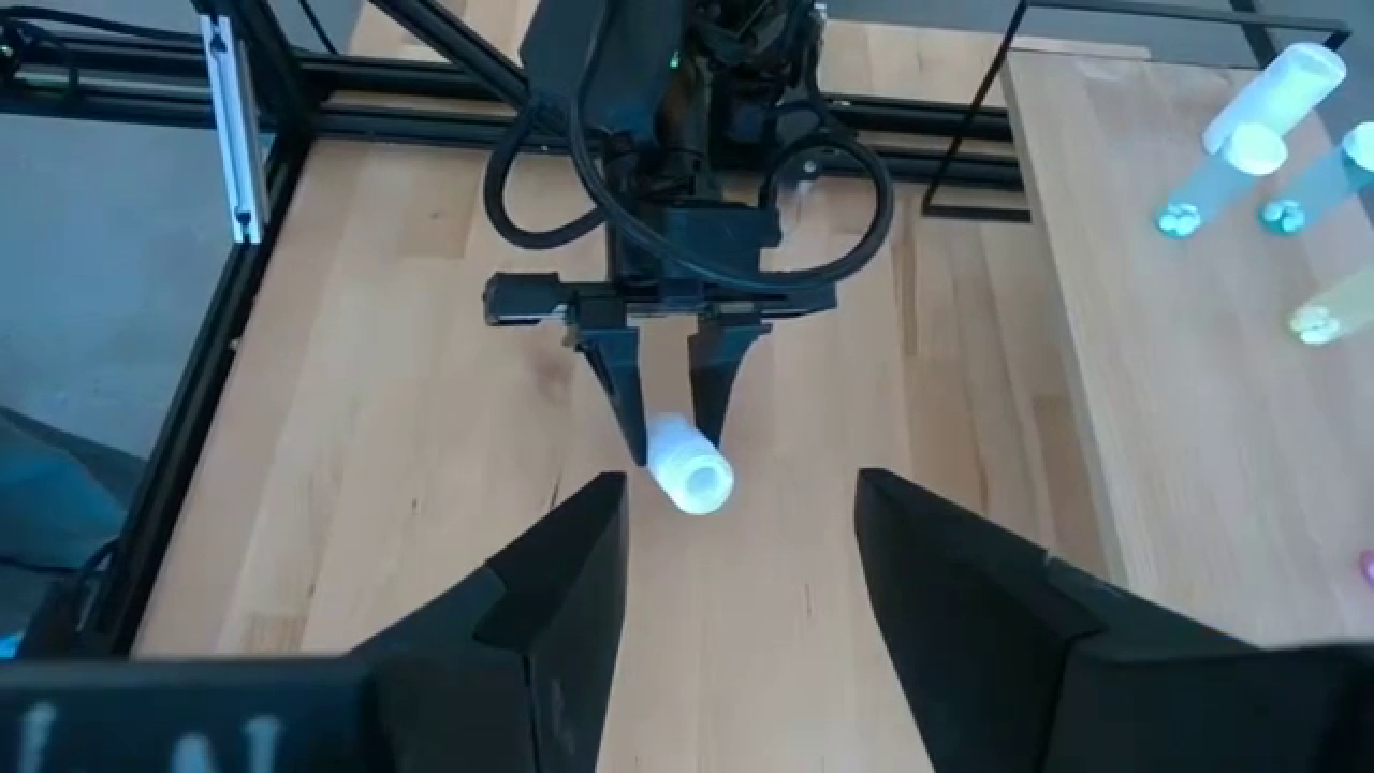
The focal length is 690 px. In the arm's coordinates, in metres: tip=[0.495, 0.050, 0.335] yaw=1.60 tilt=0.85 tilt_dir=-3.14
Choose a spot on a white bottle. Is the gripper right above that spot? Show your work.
White bottle: pixel (1299, 78)
Going straight down, the gripper lands at: (682, 678)
Error right in the picture ≈ 0.318 m
Error up in the picture ≈ 0.277 m
Picture right, in the arm's axes = (cos(yaw), sin(yaw)) = (cos(1.60), sin(1.60)) = (-0.029, 1.000)
Picture up, in the arm's axes = (-sin(yaw), cos(yaw)) = (-1.000, -0.029)
Move = error right * picture right + error up * picture up = 0.318 * (-0.029, 1.000) + 0.277 * (-1.000, -0.029) = (-0.286, 0.310) m
Goal = tip + move = (0.495, 0.050) + (-0.286, 0.310) = (0.209, 0.360) m
Length of the move = sqrt((-0.286)^2 + 0.310^2) = 0.422 m
Lined up (within 0.02 m)? 0.422 >= 0.02, so no
